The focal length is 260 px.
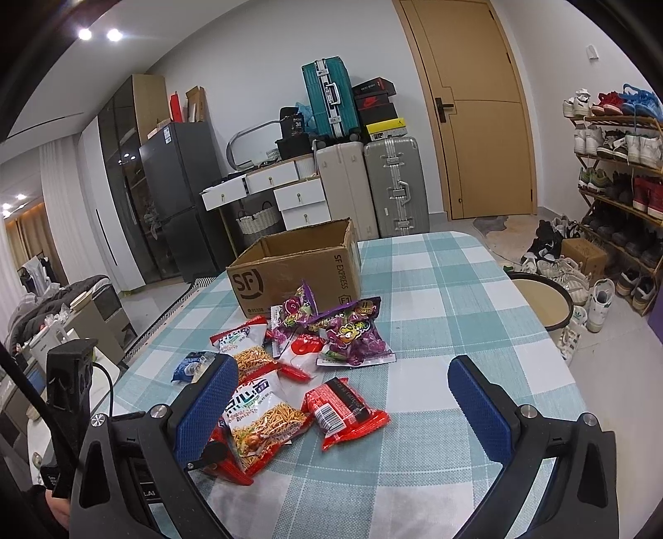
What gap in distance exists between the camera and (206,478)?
19.9cm

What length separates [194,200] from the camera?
2.087m

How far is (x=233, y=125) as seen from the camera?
2.183 meters

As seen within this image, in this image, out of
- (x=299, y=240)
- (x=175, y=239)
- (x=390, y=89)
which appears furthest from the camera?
(x=175, y=239)

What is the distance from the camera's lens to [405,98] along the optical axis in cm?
208.8

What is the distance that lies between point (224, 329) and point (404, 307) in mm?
359

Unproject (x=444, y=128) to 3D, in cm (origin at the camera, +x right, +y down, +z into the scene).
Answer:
(109.8, -170.7, 219.7)

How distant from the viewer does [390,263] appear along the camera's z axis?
58.1 centimetres

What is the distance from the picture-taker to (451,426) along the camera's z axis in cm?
21.7

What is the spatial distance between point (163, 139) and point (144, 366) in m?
2.573

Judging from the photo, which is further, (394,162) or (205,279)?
(205,279)

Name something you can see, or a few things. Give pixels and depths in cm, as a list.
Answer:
- table (456, 299): 40.9 cm

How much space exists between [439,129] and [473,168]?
1.913ft

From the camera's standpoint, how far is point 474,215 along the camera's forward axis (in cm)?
260.3

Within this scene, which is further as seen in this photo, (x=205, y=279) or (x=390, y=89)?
(x=205, y=279)

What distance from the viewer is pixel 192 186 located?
206.4 cm

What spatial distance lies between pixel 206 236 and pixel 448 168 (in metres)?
2.635

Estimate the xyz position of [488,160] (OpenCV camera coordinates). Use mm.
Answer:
(1652, -1435, 2280)
